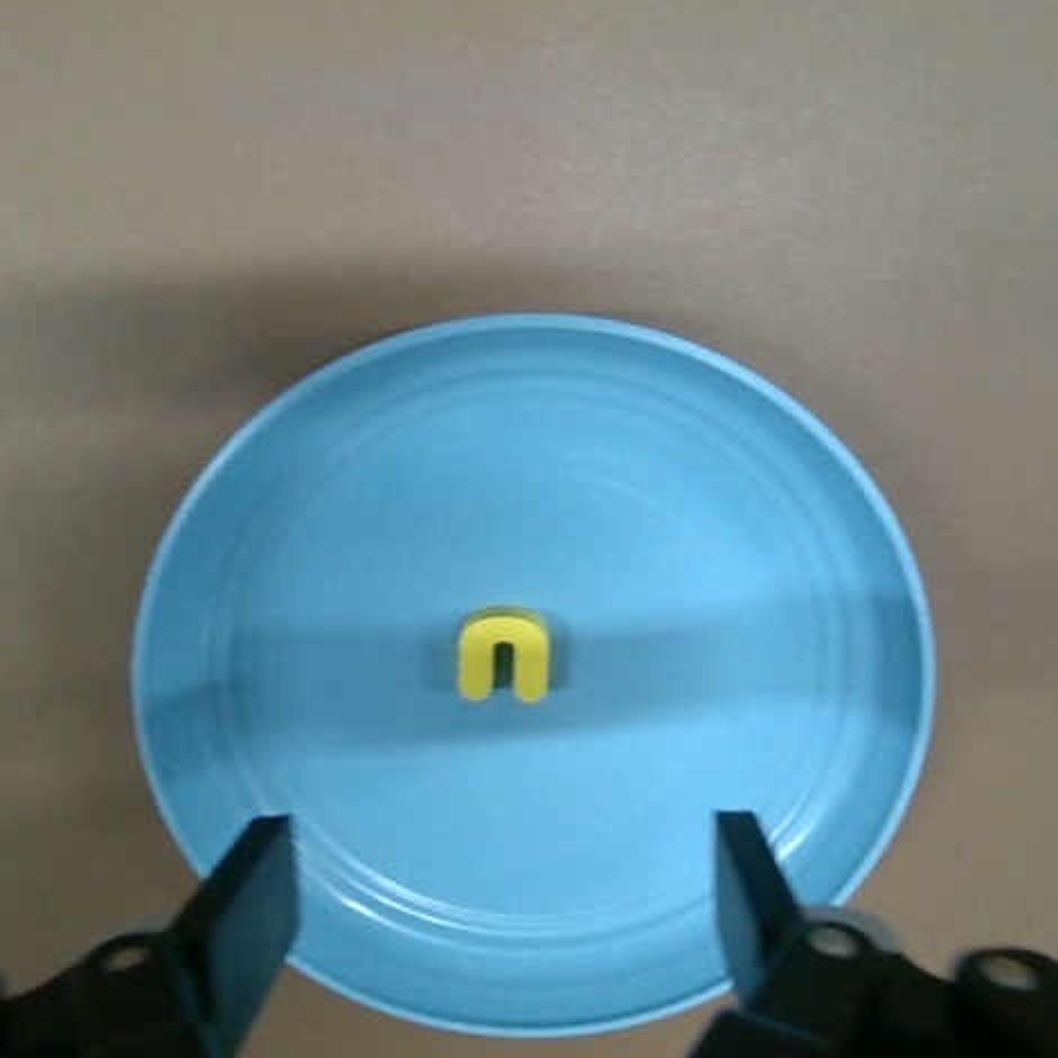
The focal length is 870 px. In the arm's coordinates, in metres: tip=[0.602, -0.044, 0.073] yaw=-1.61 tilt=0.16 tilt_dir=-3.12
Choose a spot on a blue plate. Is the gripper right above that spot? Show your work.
Blue plate: pixel (505, 854)
Spot straight below the gripper: (516, 680)
Offset right in the picture ≈ -0.006 m
Offset up in the picture ≈ -0.056 m
Picture right, in the arm's axes = (cos(yaw), sin(yaw)) = (cos(-1.61), sin(-1.61)) = (-0.039, -0.999)
Picture up, in the arm's axes = (-sin(yaw), cos(yaw)) = (0.999, -0.039)
Move = offset right * picture right + offset up * picture up = -0.006 * (-0.039, -0.999) + (-0.056) * (0.999, -0.039) = (-0.056, 0.008) m
Goal = tip + move = (0.602, -0.044) + (-0.056, 0.008) = (0.546, -0.036) m
Distance to move = sqrt((-0.056)^2 + 0.008^2) = 0.057 m
Lined up (within 0.02 m)? 0.057 >= 0.02, so no
